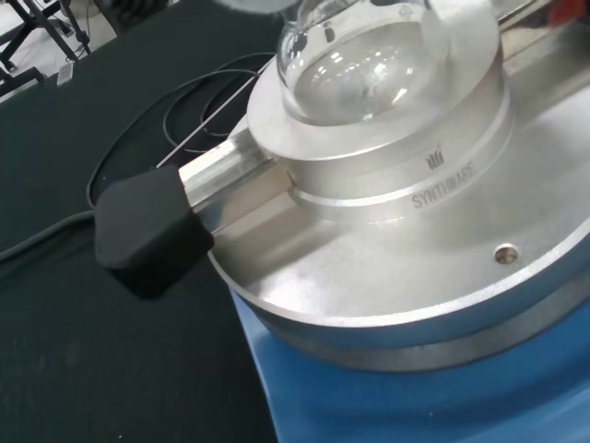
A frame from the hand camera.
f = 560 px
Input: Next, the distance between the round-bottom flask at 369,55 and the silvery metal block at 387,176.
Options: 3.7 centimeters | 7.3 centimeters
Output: 3.7 centimeters
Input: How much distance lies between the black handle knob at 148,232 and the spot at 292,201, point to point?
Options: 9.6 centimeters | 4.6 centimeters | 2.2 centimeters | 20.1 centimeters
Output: 4.6 centimeters
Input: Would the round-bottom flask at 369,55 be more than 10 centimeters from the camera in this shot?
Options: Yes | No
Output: Yes
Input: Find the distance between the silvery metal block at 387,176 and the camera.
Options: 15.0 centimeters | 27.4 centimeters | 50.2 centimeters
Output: 15.0 centimeters
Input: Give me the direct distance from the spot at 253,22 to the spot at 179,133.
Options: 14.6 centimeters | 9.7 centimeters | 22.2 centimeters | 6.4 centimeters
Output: 14.6 centimeters
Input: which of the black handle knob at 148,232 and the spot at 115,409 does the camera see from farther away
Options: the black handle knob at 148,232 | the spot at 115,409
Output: the spot at 115,409
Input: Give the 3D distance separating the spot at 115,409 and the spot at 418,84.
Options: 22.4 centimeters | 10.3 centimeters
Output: 22.4 centimeters
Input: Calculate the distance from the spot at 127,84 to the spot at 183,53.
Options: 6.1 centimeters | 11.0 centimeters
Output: 6.1 centimeters
